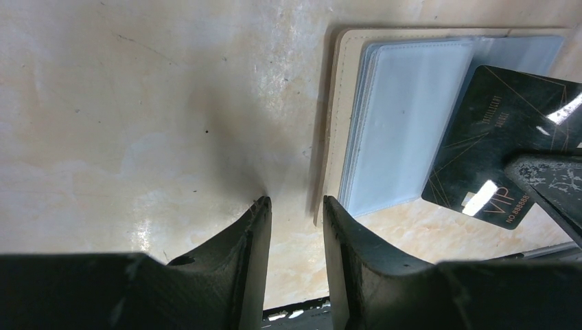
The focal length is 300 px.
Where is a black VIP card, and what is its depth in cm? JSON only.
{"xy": [518, 116], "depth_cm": 14.6}
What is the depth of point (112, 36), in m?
0.090
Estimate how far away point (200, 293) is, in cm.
4.7
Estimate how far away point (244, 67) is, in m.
0.111
